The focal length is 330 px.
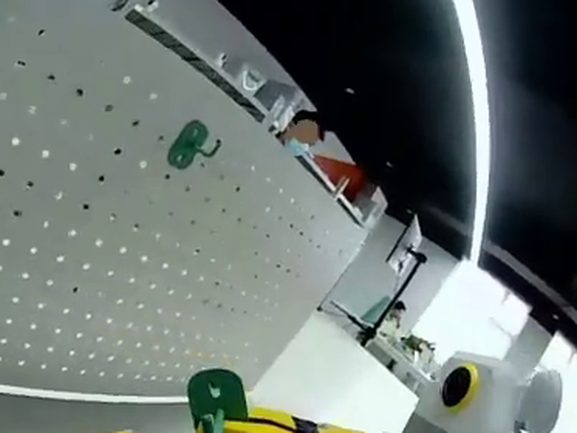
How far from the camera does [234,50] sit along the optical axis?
2879mm

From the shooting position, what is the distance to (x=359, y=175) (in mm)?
4727

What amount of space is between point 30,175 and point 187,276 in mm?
193

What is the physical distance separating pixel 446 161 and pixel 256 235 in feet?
12.021

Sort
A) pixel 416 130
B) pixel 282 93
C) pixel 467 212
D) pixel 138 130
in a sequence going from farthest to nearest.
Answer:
1. pixel 467 212
2. pixel 416 130
3. pixel 282 93
4. pixel 138 130

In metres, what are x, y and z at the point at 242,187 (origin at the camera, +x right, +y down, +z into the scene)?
(-0.046, -0.029, 0.329)

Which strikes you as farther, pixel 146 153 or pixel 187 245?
pixel 187 245

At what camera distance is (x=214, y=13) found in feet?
8.417

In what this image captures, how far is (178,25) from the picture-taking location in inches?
94.73

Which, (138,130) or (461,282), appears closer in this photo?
(138,130)

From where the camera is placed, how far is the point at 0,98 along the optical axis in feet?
0.484

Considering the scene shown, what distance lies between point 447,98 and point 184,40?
2.202 m

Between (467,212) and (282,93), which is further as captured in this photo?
(467,212)

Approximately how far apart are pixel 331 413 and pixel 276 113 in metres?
2.533

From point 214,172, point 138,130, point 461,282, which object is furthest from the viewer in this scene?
point 461,282

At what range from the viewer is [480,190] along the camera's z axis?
3021mm

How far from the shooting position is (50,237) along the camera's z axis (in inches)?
8.26

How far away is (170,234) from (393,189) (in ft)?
15.715

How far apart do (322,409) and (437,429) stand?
0.678 m

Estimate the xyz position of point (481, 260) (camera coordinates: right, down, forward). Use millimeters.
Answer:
(3264, 542, 4758)

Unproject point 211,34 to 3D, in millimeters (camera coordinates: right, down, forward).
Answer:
(-605, -1717, 2653)

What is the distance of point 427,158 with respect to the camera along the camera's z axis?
3606 millimetres

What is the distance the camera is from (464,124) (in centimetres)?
274.6
